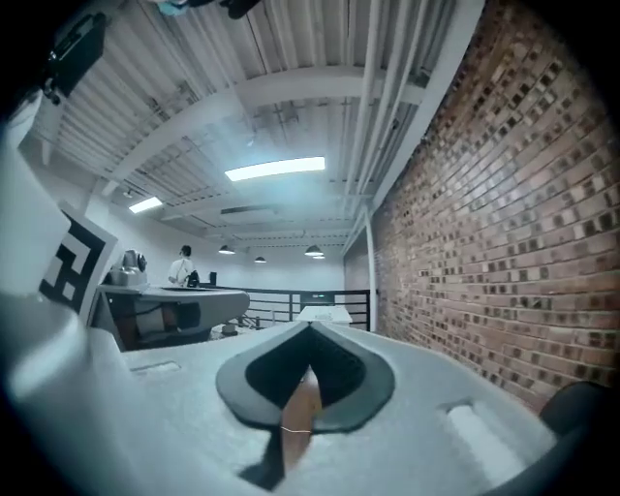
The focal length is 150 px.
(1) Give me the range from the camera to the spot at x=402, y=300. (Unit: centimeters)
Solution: about 156.5 centimeters
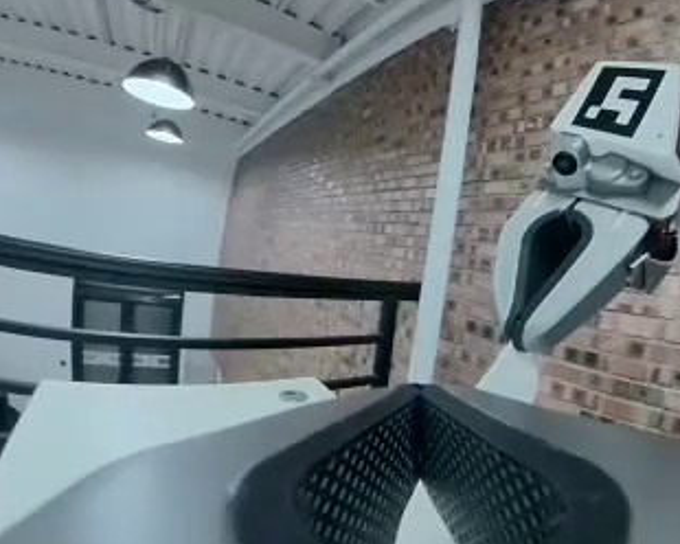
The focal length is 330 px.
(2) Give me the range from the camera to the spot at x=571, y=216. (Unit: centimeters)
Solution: about 16.2 centimeters
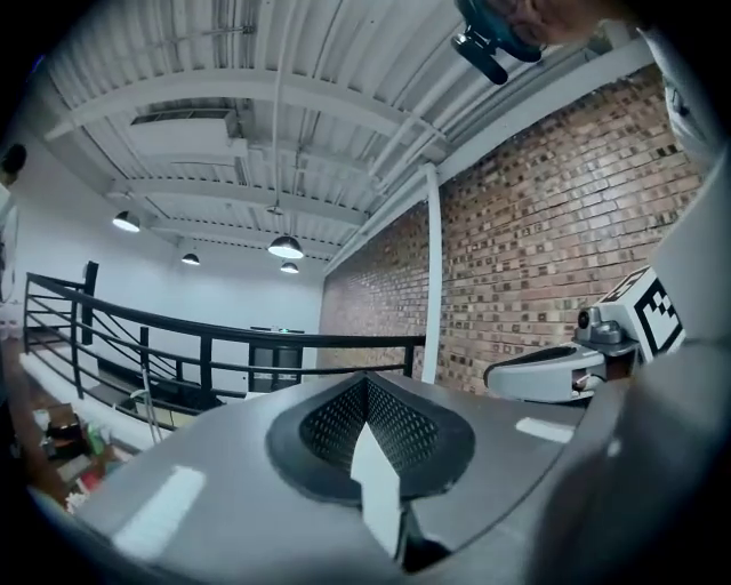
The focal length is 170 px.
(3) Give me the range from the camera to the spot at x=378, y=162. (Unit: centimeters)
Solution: about 147.1 centimeters
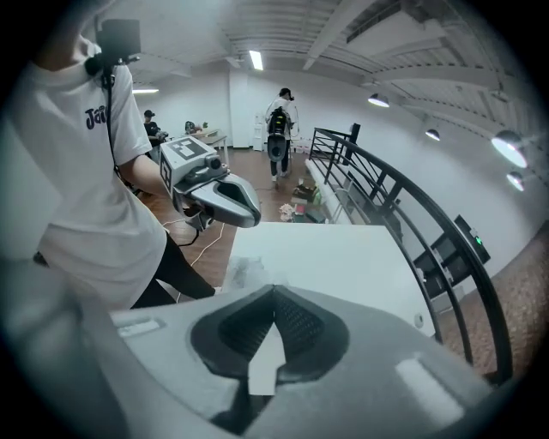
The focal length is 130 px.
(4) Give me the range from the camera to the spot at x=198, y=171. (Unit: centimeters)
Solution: about 17.8 centimeters
